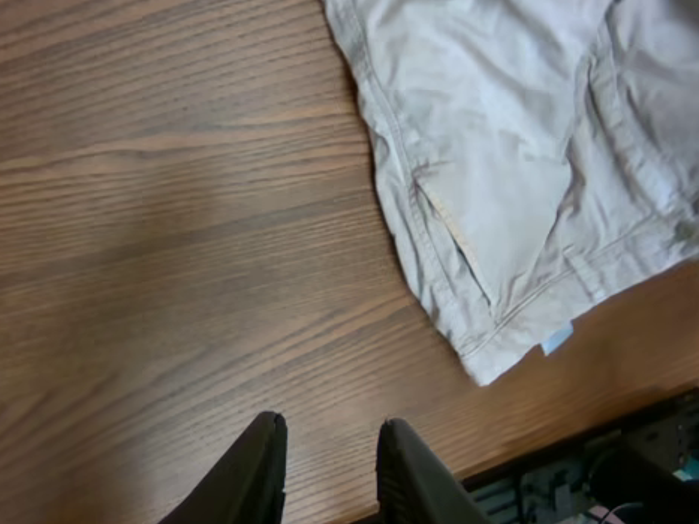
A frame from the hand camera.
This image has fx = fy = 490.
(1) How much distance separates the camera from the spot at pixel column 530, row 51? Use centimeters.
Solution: Roughly 41.8 centimeters.
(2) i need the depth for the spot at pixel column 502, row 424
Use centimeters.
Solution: Roughly 47.9 centimeters.
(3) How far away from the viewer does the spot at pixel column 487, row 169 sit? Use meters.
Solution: Roughly 0.425 meters.
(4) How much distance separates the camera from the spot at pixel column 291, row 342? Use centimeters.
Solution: Roughly 39.9 centimeters.
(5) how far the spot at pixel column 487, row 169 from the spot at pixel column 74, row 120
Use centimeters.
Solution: Roughly 32.3 centimeters.
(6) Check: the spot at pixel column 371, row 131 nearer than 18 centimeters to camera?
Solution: No.
